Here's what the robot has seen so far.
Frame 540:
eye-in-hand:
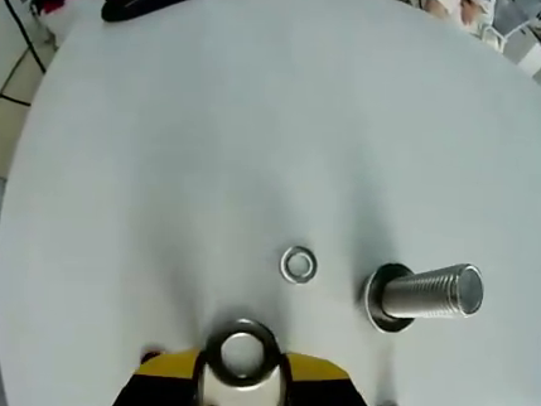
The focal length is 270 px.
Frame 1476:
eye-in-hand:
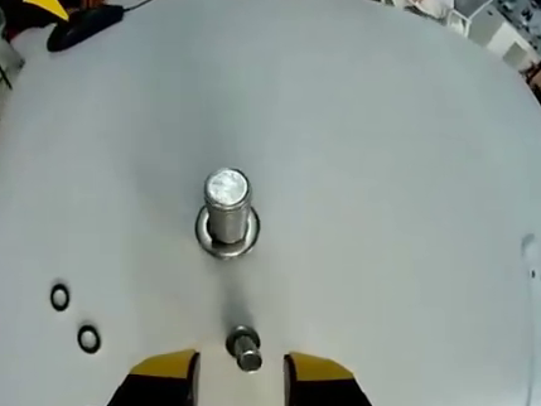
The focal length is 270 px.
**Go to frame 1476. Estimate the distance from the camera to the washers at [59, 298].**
Approx. 13.0 cm

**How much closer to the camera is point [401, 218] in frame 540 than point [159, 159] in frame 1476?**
2.5 cm

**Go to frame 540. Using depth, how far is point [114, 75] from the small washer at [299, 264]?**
Approx. 19.9 cm

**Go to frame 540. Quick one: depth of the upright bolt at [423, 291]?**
Approx. 8.7 cm

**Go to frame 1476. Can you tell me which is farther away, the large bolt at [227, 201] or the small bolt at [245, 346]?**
The small bolt

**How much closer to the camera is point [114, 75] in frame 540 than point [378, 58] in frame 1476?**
9.7 cm

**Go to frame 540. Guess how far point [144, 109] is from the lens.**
Approx. 16.1 cm

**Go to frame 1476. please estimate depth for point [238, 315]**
Approx. 14.5 cm

